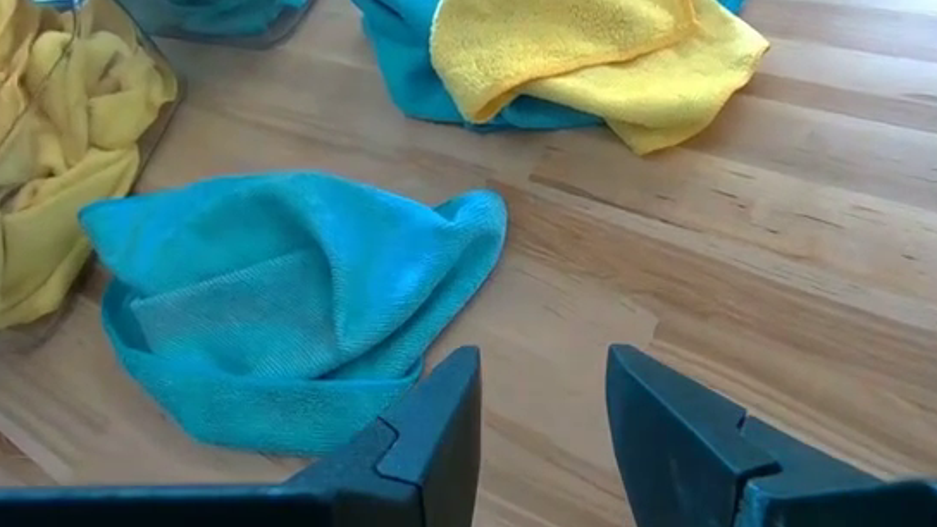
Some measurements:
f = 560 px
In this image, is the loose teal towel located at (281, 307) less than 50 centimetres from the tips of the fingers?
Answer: yes
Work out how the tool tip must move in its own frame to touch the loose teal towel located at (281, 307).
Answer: left 12.7 centimetres; down 6.7 centimetres; forward 17.7 centimetres
